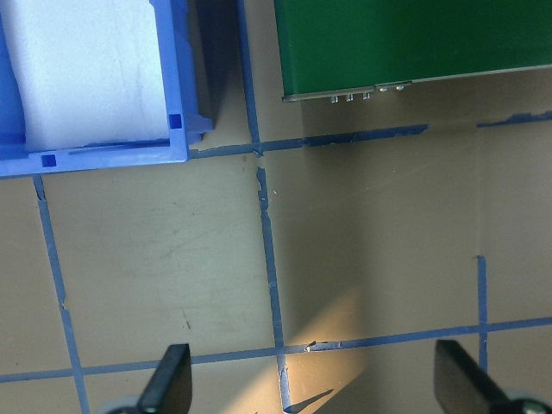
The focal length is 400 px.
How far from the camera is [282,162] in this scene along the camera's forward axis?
43.4 cm

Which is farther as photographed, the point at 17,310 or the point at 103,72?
the point at 17,310

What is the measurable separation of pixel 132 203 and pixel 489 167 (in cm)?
39.4

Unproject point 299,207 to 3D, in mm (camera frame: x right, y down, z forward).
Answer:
(24, -1, 443)

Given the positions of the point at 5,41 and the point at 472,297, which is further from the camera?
the point at 472,297

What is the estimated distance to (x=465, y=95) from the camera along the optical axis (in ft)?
1.39

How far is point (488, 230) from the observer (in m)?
0.45

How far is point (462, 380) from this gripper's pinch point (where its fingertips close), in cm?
5.9

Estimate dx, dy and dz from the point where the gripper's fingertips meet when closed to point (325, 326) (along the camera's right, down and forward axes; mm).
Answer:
(43, 81, 310)

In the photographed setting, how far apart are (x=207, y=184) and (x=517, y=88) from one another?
348 mm

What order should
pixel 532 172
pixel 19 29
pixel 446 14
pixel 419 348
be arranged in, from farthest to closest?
pixel 419 348 > pixel 532 172 > pixel 19 29 > pixel 446 14

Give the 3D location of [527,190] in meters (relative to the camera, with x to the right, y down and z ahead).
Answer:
(0.278, -0.021, 0.445)

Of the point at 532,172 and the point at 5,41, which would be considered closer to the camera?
the point at 5,41

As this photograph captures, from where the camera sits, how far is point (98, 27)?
0.38m

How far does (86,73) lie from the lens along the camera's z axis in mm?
385

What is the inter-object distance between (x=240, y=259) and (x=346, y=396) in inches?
8.47

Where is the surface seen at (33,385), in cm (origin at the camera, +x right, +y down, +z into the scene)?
(-29.4, 21.2, 47.7)

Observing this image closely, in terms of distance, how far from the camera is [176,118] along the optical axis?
0.29 meters

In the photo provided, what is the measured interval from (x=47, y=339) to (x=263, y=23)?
431 millimetres

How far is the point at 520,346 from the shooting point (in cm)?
47.9

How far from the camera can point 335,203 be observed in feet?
1.45

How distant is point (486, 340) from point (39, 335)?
1.734 feet

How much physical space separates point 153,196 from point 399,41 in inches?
11.43

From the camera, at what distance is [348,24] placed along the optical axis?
343mm

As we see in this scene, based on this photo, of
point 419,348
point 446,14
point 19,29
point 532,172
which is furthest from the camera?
point 419,348

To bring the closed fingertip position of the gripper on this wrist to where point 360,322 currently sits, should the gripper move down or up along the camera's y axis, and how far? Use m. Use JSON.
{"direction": "down", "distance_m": 0.076}

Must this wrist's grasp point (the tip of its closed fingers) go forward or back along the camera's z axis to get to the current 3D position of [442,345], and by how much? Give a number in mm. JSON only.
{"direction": "back", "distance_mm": 21}
